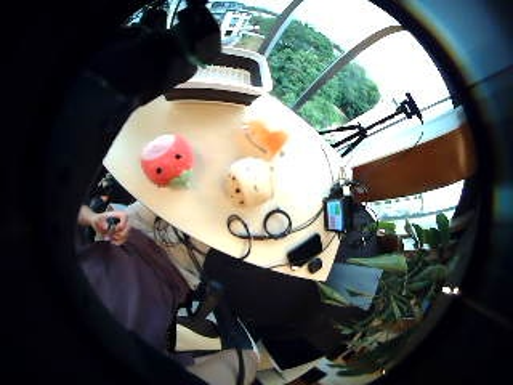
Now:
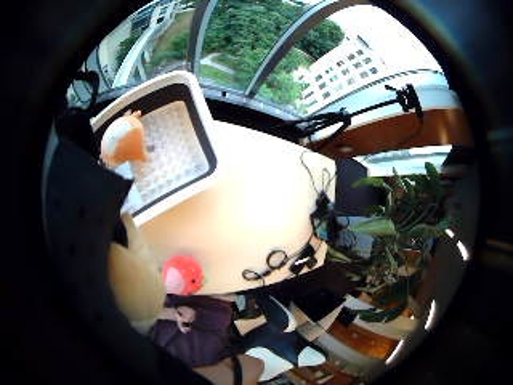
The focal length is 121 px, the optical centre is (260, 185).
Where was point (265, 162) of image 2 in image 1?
[291, 129]
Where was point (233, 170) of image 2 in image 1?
[264, 120]
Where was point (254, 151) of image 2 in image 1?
[284, 118]
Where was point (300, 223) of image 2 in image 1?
[312, 199]
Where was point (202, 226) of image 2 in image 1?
[218, 143]
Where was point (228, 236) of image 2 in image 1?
[236, 165]
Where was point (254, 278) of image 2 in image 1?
[240, 235]
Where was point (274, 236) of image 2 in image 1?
[283, 194]
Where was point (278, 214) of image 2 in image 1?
[292, 173]
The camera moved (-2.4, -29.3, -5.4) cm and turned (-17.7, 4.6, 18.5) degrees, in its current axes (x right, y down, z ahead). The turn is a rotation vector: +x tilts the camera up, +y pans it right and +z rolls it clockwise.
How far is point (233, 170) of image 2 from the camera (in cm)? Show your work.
Same point in image 1: (264, 120)
Lens distortion: too large to triangulate
Depth ≈ 37.3 cm
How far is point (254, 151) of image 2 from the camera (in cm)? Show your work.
Same point in image 1: (284, 118)
Lens distortion: too large to triangulate
Depth ≈ 40.1 cm
